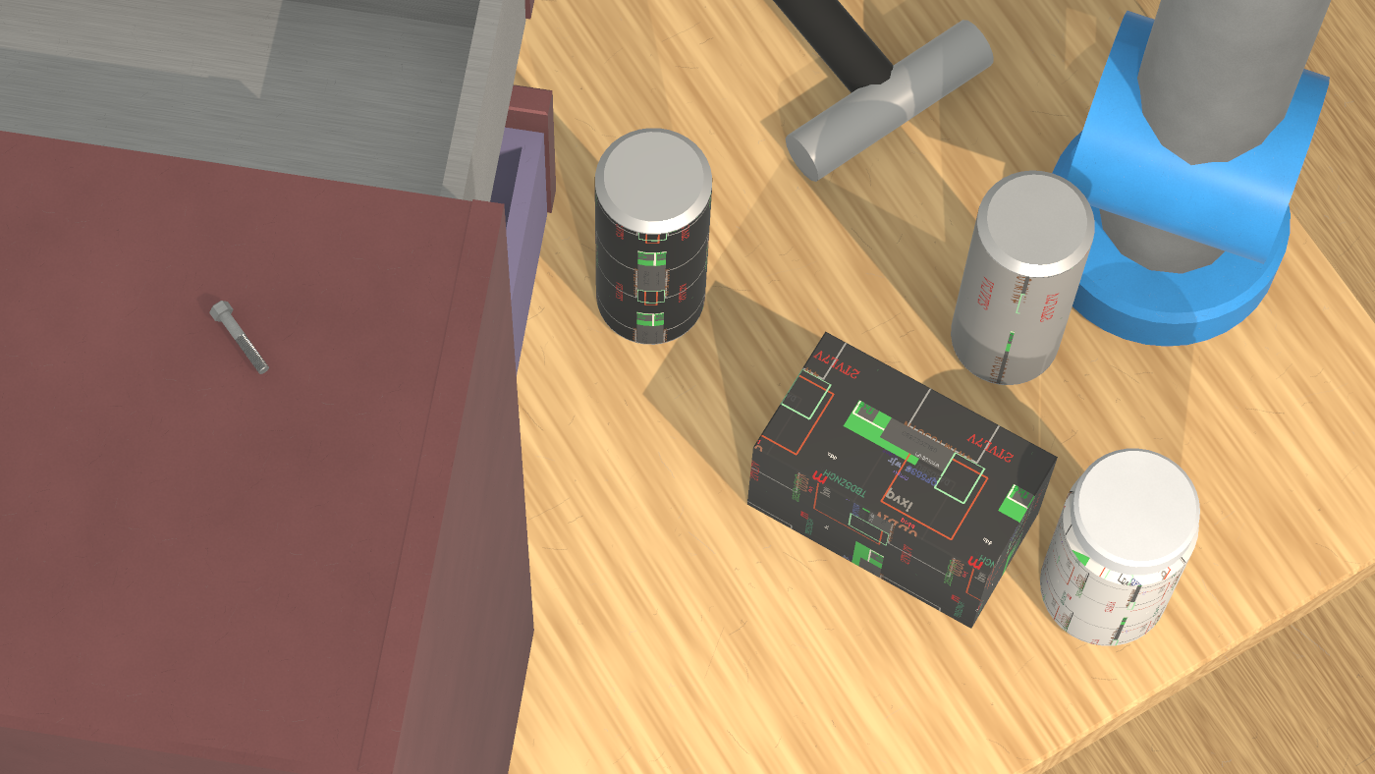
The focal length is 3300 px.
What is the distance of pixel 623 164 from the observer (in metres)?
1.49

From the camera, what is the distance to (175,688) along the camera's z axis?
105.2 centimetres

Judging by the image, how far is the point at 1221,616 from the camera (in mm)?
1552

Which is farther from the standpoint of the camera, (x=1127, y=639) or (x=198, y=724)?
(x=1127, y=639)

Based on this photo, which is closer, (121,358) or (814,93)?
(121,358)

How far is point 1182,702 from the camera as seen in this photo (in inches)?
87.37

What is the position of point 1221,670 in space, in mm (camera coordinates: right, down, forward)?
(360, 191, 2229)

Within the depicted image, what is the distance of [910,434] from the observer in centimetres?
150.3

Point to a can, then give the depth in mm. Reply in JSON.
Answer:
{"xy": [1021, 276], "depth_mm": 1476}

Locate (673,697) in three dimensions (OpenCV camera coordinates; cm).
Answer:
(-0.7, 14.4, 153.2)

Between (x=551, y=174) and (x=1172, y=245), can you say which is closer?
(x=551, y=174)

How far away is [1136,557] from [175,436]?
0.52m

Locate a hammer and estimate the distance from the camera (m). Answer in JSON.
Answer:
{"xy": [873, 82], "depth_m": 1.629}

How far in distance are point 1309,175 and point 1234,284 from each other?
2.694 feet

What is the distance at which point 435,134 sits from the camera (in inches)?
49.24

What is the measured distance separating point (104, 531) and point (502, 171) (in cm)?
40.7

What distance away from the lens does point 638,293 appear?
154.1 centimetres

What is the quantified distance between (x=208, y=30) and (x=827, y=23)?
455 millimetres

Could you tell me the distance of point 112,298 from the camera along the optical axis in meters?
1.10
